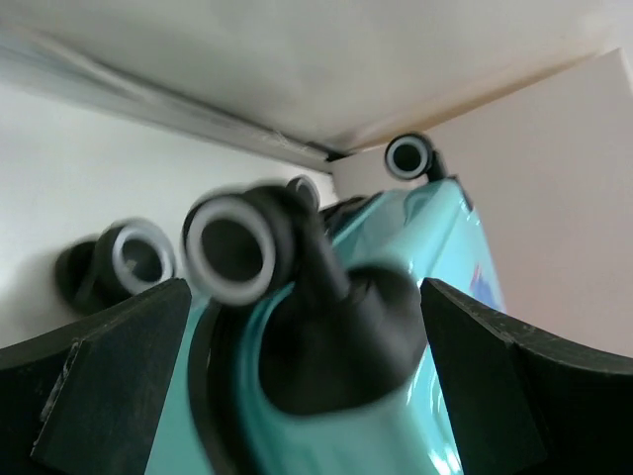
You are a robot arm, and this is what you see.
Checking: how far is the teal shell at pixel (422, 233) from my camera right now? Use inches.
10.5

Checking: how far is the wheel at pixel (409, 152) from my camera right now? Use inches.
17.4

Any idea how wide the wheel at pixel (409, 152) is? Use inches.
2.1

